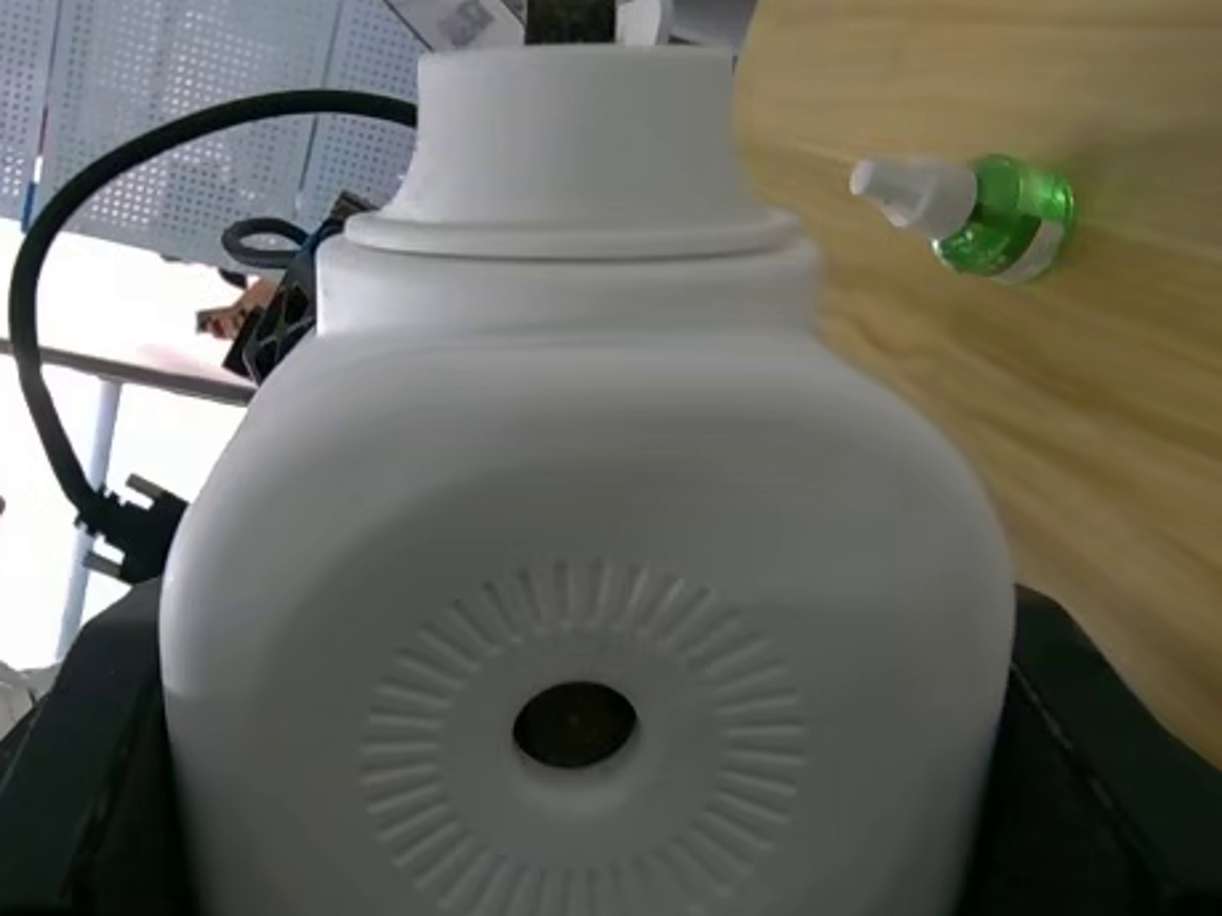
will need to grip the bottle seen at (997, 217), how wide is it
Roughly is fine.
4 cm

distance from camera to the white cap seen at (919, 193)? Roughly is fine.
39 cm

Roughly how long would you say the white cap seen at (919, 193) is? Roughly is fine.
4 cm

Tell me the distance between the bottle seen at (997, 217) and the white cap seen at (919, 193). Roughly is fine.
3 cm

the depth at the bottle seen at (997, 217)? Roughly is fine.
39 cm

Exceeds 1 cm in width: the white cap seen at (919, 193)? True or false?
True

